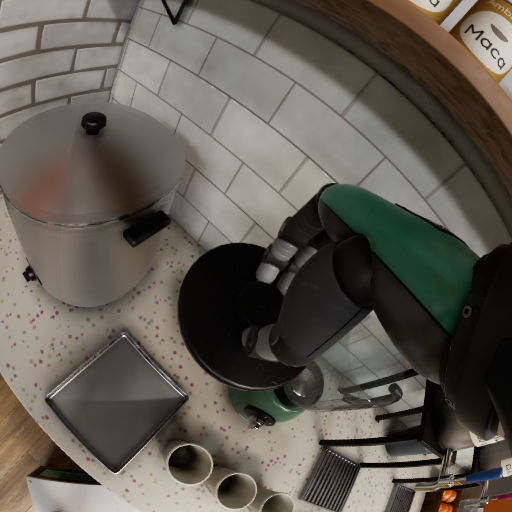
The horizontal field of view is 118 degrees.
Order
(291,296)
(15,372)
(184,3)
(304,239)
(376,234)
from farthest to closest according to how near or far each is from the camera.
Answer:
(184,3) → (15,372) → (304,239) → (291,296) → (376,234)

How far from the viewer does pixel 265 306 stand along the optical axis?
213 millimetres

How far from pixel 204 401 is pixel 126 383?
0.570ft

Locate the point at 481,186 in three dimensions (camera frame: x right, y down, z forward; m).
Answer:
(0.372, -0.115, 0.280)

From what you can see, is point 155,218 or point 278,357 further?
point 155,218

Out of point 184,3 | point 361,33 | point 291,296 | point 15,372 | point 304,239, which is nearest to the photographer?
point 291,296

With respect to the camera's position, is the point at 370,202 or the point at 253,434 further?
the point at 253,434

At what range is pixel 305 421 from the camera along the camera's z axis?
55.3 centimetres

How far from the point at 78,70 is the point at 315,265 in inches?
30.45

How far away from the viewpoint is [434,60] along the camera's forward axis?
134mm

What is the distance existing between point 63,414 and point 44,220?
37.8cm

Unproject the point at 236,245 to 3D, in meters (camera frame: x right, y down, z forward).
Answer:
(-0.020, -0.011, 0.249)

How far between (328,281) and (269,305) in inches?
4.97

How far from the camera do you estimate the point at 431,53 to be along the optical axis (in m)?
0.125

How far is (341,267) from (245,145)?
17.51 inches

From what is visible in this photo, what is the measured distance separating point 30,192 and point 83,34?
1.639 ft

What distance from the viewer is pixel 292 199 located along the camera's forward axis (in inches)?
19.12

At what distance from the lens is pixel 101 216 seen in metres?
0.266

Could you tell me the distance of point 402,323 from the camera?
0.221ft

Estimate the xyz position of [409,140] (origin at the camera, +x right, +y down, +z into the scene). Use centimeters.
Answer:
(24.6, -18.5, 31.6)

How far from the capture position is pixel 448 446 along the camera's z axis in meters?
0.292

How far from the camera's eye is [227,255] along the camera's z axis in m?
0.238
